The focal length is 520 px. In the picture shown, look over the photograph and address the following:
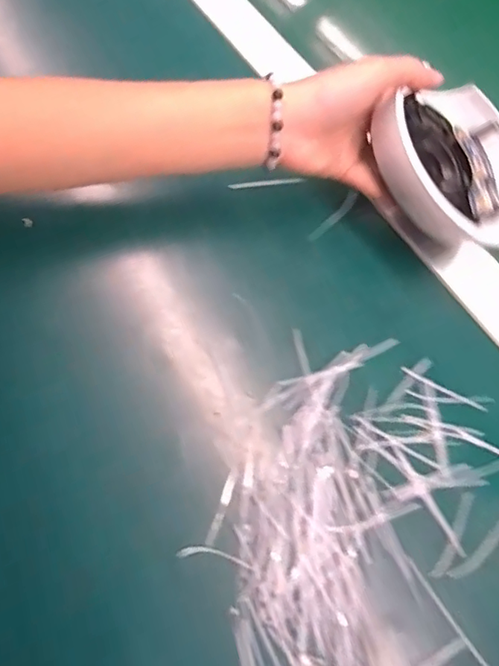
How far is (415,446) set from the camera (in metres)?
0.344

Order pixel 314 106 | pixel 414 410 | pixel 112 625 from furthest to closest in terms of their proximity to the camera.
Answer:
1. pixel 414 410
2. pixel 112 625
3. pixel 314 106

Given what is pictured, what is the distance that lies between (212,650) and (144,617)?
3.6 cm

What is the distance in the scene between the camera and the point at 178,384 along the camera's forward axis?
1.074 ft

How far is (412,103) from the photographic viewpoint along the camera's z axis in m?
0.345

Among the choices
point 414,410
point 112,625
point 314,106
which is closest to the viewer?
point 314,106

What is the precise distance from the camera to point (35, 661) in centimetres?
28.9

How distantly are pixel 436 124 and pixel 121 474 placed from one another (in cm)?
30.0

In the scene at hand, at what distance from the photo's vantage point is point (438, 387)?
1.151 ft

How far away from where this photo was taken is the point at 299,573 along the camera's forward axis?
0.320m

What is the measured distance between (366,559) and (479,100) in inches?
11.19

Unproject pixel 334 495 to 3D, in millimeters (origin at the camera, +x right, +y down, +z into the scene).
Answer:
(42, 76, 329)

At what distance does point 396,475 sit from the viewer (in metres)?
0.337

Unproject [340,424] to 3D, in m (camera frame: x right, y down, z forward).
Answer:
(0.049, 0.042, 0.338)

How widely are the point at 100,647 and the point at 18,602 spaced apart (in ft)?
0.147

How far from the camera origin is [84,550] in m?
0.306

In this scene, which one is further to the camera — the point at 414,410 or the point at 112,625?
the point at 414,410

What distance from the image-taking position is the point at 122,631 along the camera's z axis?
0.301 meters

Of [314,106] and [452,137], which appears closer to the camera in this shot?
[314,106]

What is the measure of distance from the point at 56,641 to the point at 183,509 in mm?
82

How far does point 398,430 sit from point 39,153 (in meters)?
0.256

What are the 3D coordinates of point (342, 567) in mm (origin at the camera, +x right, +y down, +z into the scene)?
(42, 106, 320)
